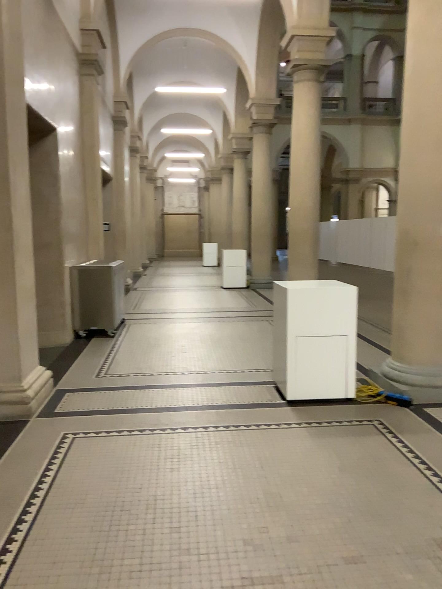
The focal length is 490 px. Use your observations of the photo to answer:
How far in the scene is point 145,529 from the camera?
2428 mm

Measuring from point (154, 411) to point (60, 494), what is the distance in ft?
4.30

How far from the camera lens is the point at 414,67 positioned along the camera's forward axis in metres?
4.11

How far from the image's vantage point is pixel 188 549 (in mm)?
2273

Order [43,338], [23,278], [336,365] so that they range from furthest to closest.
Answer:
[43,338], [336,365], [23,278]

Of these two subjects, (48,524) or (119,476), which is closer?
(48,524)

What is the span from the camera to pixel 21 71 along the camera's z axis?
13.0ft

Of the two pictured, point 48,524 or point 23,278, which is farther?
point 23,278

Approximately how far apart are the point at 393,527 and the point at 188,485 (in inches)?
44.1

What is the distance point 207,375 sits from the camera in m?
4.80

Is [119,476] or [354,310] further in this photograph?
[354,310]

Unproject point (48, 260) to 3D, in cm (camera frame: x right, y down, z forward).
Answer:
(-171, -32, 483)

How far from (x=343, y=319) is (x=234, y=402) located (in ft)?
3.83

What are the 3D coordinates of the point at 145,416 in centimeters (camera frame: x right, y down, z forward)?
(-61, 98, 389)

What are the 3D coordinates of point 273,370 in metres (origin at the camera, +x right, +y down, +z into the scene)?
(0.51, 0.76, 4.80)

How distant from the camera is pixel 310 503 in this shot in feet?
8.68

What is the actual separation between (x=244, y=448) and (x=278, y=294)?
61.8 inches

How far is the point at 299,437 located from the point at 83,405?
6.04 feet

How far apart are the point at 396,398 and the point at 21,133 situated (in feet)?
12.5

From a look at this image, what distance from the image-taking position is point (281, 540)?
7.67 feet

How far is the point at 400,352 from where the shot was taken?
4.47 meters

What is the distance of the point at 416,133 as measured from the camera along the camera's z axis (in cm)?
416

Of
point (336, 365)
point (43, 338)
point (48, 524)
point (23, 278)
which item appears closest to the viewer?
point (48, 524)
